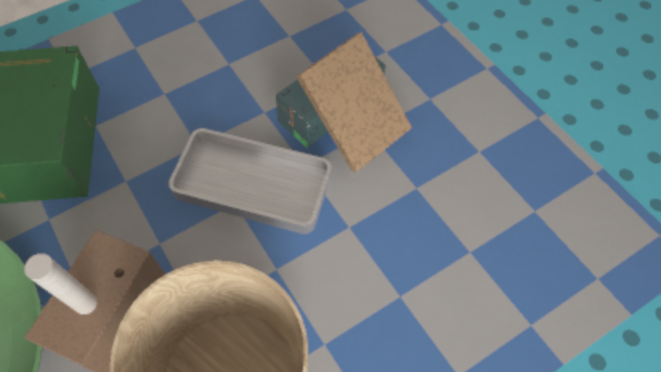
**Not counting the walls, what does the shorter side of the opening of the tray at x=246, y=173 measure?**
0.05 metres.

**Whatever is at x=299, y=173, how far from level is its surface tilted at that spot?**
0°.

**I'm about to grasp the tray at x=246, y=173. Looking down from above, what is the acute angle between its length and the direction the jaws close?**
16°.

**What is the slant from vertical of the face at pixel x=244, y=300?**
2°.

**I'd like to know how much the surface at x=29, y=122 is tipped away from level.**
0°.

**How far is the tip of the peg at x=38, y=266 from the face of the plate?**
0.05 metres.

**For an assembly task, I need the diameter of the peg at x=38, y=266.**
0.01 metres.

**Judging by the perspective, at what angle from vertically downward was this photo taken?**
30°.

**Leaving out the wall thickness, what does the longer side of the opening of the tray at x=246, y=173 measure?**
0.10 metres.

